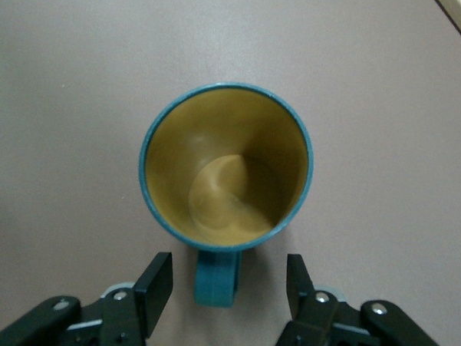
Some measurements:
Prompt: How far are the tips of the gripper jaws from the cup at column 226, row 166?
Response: Around 0.093 m to the cup at column 226, row 166.

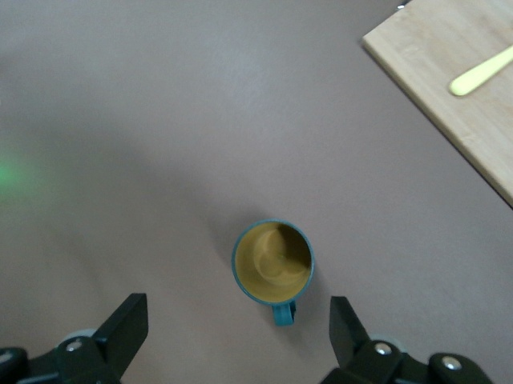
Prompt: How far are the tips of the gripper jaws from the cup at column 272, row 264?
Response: Around 0.233 m to the cup at column 272, row 264.

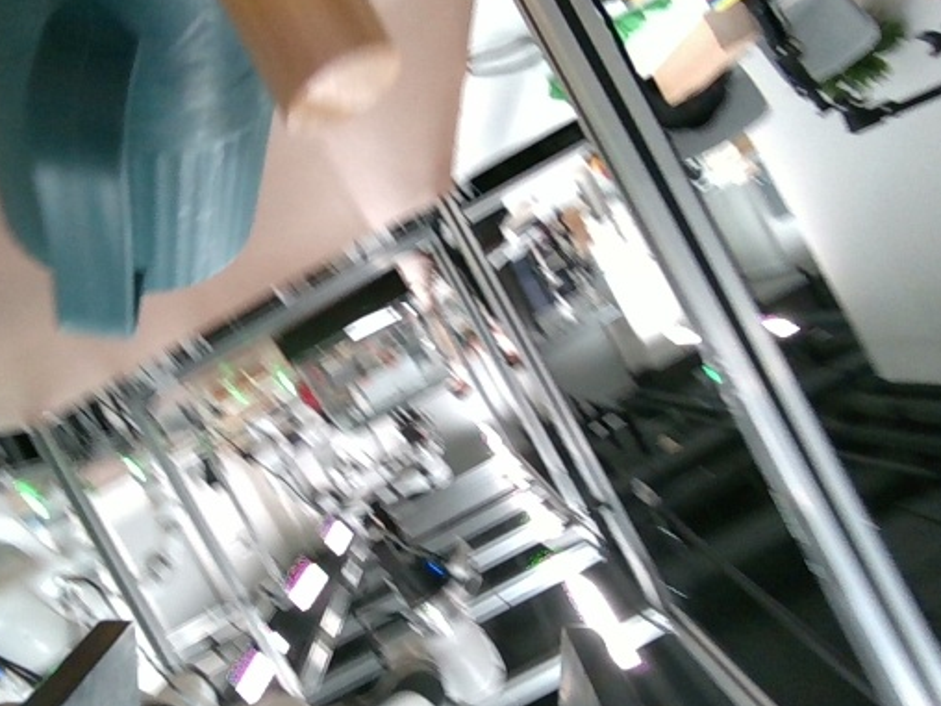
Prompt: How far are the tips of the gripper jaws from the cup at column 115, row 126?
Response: Around 0.127 m to the cup at column 115, row 126.

